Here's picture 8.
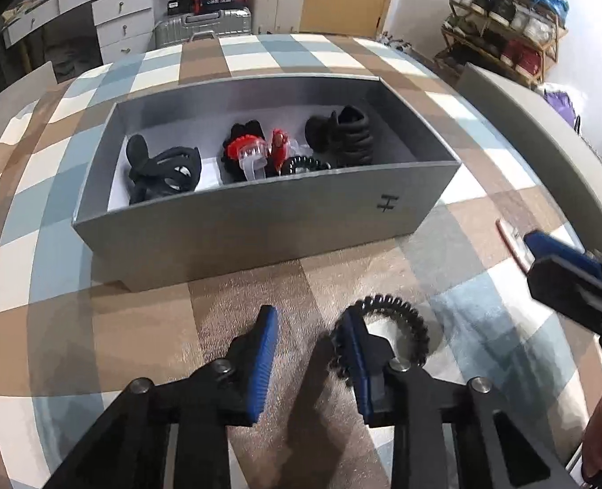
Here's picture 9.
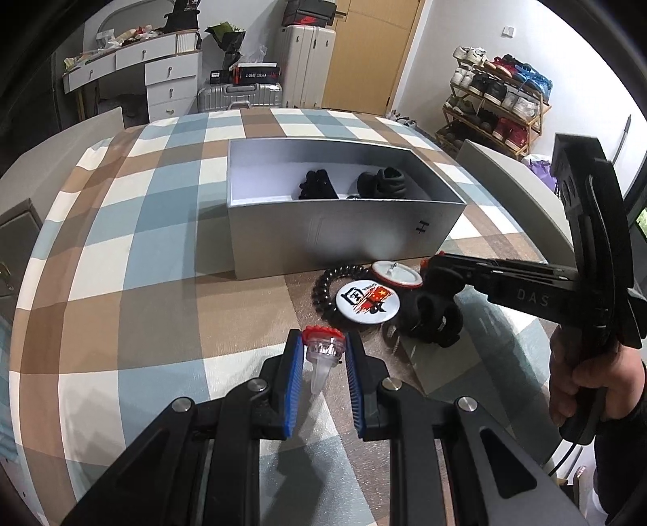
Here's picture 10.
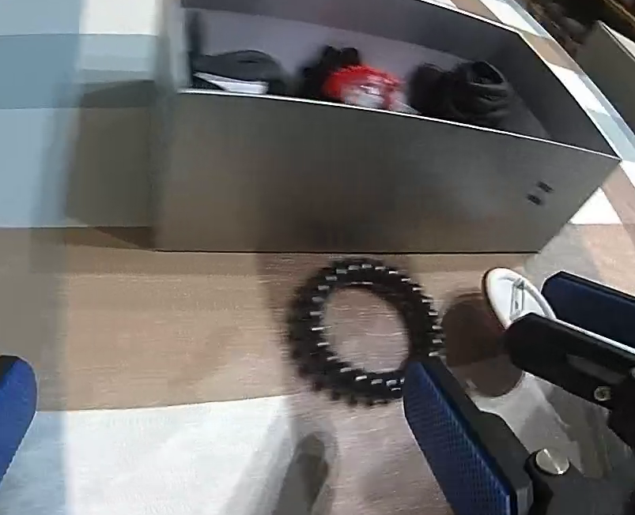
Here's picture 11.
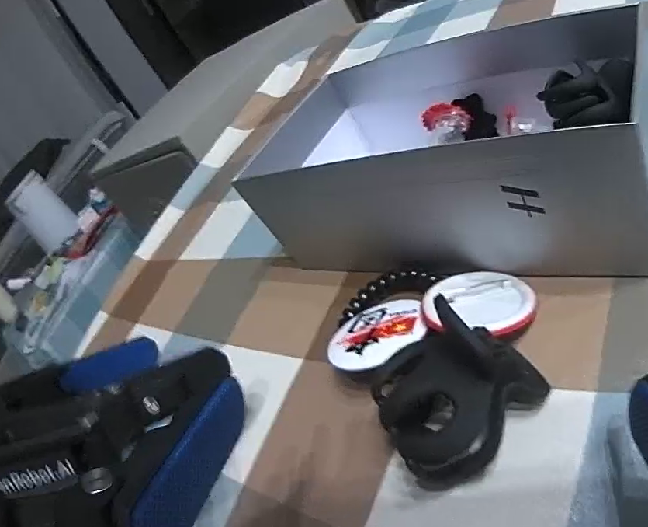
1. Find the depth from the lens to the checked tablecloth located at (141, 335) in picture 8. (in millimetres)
119
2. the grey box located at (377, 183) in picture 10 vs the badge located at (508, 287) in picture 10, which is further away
badge
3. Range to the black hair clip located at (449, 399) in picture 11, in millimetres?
131
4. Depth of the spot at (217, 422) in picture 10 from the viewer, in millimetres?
128
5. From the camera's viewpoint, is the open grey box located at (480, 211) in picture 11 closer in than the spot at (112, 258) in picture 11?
yes
